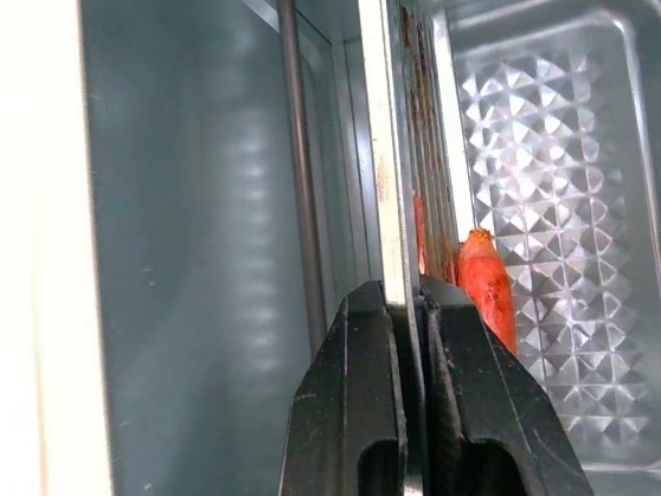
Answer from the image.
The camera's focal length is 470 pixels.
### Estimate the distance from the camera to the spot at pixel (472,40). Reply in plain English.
From the lens, the spot at pixel (472,40) is about 23.8 cm away.

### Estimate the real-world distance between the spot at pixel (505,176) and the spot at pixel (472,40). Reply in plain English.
The distance from the spot at pixel (505,176) to the spot at pixel (472,40) is 7.3 cm.

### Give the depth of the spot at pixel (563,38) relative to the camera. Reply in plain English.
Relative to the camera, the spot at pixel (563,38) sits at a depth of 22.8 cm.

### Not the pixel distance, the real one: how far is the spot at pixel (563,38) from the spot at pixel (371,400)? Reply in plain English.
From the spot at pixel (563,38) to the spot at pixel (371,400) it is 23.5 cm.

